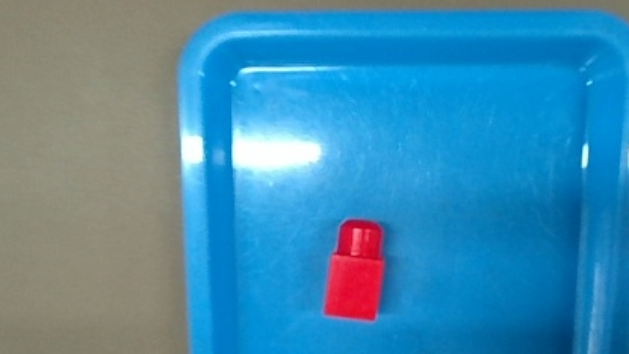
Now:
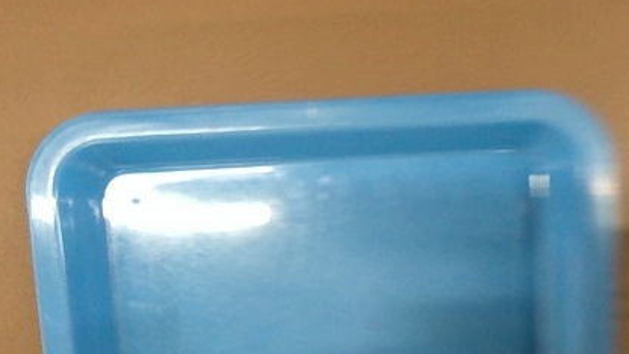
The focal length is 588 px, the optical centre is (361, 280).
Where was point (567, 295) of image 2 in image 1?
[607, 188]
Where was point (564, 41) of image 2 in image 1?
out of view
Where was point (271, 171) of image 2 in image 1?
[370, 73]
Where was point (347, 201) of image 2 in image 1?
[429, 102]
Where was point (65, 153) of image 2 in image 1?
[212, 45]
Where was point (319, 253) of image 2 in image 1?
[404, 144]
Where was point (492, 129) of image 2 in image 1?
[555, 43]
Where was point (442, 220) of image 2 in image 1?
[506, 121]
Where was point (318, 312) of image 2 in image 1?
[399, 193]
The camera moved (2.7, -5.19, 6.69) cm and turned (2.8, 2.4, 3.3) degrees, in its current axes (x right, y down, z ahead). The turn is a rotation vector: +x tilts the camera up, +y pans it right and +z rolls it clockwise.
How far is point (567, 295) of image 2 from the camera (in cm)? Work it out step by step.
In image 1: (607, 188)
Lens distortion: small
Without the rotation = (607, 188) rotated by (-2.8, -2.4, -3.3) degrees = (572, 206)
Disparity in y = 206 − 295 = -89 px
Pixels from centre = 206 − 280 = -74 px
Depth = (focal length × move down − pixels from centre × move ahead) ÷ disparity = (588 × (-5.19) − (-74) × 6.69) ÷ (-89) = (-3051.72 − (-495.06)) ÷ (-89) = -2556.66 ÷ (-89) = 28.7 cm
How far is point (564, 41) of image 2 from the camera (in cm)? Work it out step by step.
In image 1: out of view, so can't triangulate
Estimated depth ≈ 27.9 cm
